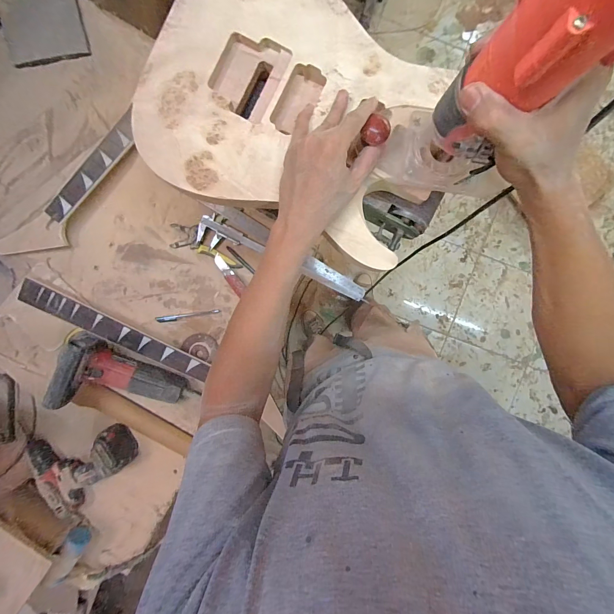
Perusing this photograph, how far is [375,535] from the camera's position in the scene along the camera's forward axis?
0.198 meters

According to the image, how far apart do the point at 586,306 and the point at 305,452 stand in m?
0.307

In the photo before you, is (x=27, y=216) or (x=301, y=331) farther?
(x=301, y=331)

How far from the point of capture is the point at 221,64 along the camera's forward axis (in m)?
0.358

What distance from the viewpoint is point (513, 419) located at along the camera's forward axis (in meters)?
0.289

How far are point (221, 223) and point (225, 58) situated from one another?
0.333 meters

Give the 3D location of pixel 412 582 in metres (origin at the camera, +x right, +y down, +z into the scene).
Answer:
(0.058, 0.153, 0.168)

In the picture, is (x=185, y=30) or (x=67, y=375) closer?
(x=185, y=30)

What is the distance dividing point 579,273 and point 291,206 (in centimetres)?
28.9

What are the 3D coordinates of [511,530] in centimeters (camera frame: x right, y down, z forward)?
(12.6, 13.8, 18.7)

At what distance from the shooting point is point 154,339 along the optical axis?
65.8cm

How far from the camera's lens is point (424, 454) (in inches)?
10.59

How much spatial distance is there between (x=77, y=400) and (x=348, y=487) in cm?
68.1

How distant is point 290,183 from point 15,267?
27.62 inches

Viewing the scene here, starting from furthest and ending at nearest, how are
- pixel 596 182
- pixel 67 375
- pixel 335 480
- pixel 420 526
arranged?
1. pixel 596 182
2. pixel 67 375
3. pixel 335 480
4. pixel 420 526

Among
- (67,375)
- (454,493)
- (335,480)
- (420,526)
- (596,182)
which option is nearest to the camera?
(420,526)

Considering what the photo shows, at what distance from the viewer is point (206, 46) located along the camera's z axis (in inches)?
13.70

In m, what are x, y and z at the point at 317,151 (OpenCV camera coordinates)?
(0.010, -0.156, 0.303)

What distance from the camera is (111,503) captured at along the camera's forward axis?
0.692 metres

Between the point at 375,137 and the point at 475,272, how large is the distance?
1.242 meters

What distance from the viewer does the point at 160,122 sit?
1.178ft

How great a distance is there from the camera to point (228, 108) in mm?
356

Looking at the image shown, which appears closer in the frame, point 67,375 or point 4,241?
point 67,375
